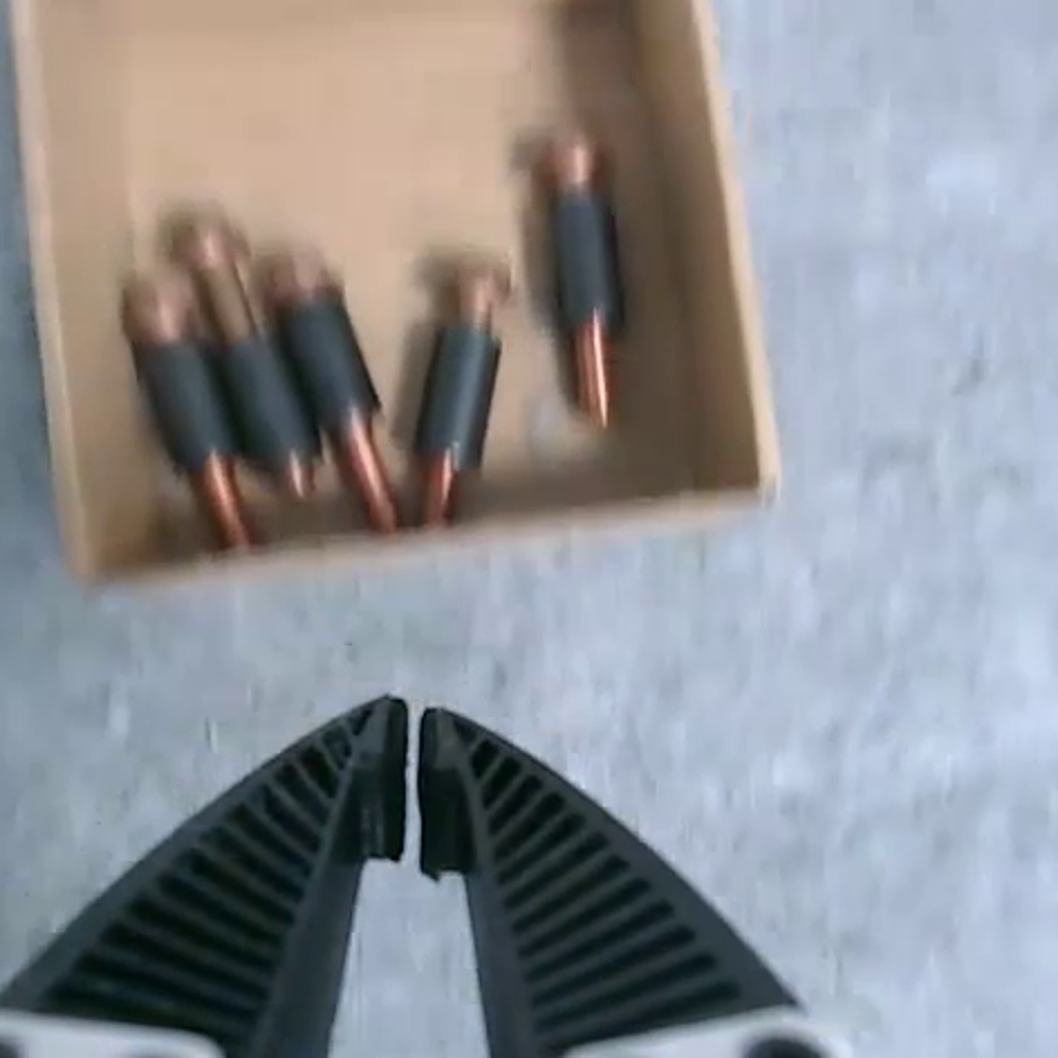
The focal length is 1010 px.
1. Fingers open to 30 mm. Is the smooth dark tubular sleeve at 462,375 too wide for them?
No
2. To bring the cardboard box at 362,128 to the dark metal sleeve at 178,382, is the motion to the right or to the left in the image?
left
3. Direction check: does moving the dark metal sleeve at 178,382 to the smooth dark tubular sleeve at 462,375 mean going left or right in the image?
right
4. Can you confirm whether the dark metal sleeve at 178,382 is wider than 40 mm?
No
5. The smooth dark tubular sleeve at 462,375 doesn't move. Which direction in the frame, up or down, does the cardboard box at 362,128 have to travel to reach it?
down
